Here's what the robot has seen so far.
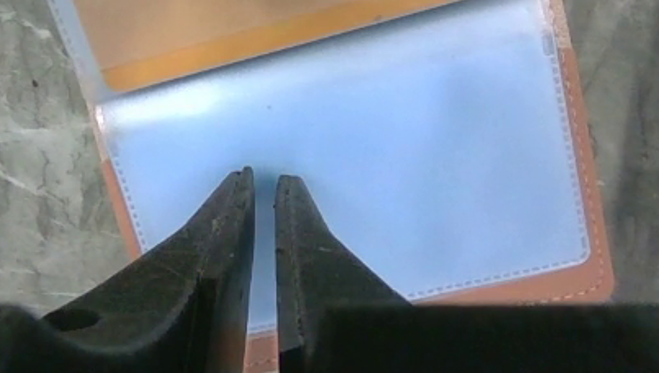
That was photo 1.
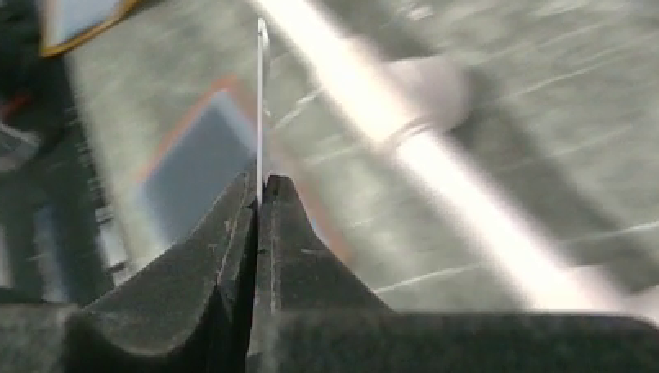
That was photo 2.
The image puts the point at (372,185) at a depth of 38.1 centimetres.
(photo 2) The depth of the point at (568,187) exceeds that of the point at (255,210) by 20.1 centimetres.
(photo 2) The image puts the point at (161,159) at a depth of 48.5 centimetres.
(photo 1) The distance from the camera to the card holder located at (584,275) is 16.5 centimetres.
